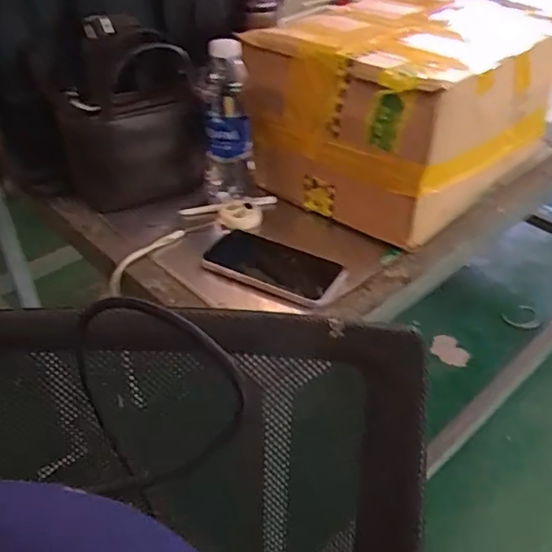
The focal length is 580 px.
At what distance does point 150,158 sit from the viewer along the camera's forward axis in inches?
30.13

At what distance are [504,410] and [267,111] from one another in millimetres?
1023

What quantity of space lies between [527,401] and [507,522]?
307mm

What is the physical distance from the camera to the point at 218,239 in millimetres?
741

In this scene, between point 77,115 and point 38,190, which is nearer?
point 77,115

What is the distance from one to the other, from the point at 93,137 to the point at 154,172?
0.090m

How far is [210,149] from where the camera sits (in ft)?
2.467

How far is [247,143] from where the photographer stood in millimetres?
745

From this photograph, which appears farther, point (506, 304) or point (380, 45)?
point (506, 304)

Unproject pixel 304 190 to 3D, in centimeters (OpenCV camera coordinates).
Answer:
(3.8, -11.4, 77.6)

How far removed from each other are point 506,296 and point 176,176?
1.208 metres

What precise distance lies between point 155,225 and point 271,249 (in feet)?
0.569

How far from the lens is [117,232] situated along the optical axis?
29.97 inches

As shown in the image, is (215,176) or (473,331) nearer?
(215,176)

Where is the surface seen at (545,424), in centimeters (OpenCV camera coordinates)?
(64.1, 35.5, 139.3)

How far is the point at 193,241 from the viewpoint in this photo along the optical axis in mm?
745

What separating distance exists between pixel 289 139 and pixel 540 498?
40.07 inches

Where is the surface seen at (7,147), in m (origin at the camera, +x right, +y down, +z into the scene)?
(-0.389, -0.186, 0.832)

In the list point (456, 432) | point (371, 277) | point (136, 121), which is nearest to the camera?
point (371, 277)

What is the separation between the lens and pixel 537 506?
126.8cm

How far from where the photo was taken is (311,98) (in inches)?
28.33

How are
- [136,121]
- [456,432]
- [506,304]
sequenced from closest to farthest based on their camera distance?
[136,121], [456,432], [506,304]

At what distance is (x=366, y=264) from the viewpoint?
68.3 centimetres
